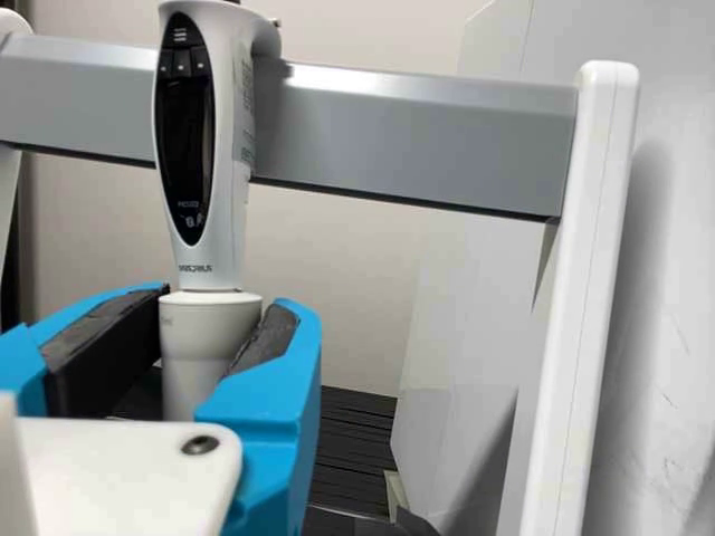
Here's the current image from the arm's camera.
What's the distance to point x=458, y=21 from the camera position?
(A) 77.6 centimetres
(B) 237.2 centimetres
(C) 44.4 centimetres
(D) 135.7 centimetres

(A) 77.6 centimetres

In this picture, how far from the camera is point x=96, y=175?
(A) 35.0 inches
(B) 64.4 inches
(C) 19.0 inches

(A) 35.0 inches

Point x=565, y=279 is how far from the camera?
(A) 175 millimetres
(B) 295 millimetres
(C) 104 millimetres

(A) 175 millimetres

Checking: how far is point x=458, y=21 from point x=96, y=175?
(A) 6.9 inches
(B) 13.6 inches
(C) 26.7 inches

(C) 26.7 inches

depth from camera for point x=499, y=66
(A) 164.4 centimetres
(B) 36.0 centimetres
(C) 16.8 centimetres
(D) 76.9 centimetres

(B) 36.0 centimetres

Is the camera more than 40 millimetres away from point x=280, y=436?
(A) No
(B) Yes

(B) Yes

